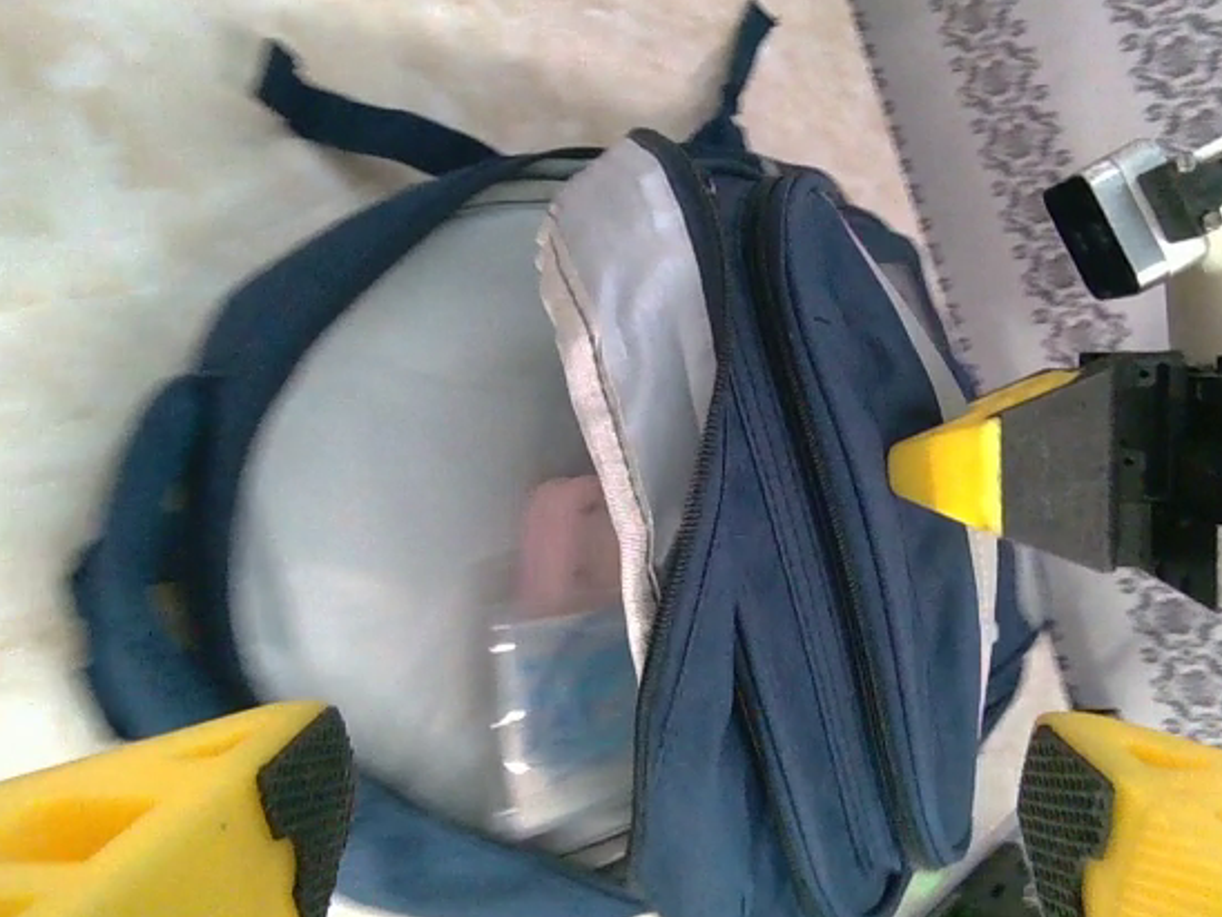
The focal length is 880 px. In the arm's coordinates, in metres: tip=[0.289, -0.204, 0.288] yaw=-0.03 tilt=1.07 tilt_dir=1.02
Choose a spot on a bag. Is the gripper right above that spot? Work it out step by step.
Bag: at (721, 335)
Spot straight below the gripper: (115, 779)
Gap right in the image ~ 0.078 m
Gap up in the image ~ 0.110 m
Image right, in the arm's axes = (cos(yaw), sin(yaw)) = (cos(-0.03), sin(-0.03)) = (1.000, -0.030)
Image up, in the arm's axes = (-sin(yaw), cos(yaw)) = (0.030, 1.000)
Move = gap right * image right + gap up * image up = 0.078 * (1.000, -0.030) + 0.110 * (0.030, 1.000) = (0.081, 0.108) m
New position = tip + move = (0.289, -0.204) + (0.081, 0.108) = (0.370, -0.096) m
Length of the move = sqrt(0.081**2 + 0.108**2) = 0.135 m
Lined up (within 0.02 m)? 0.135 >= 0.02, so no
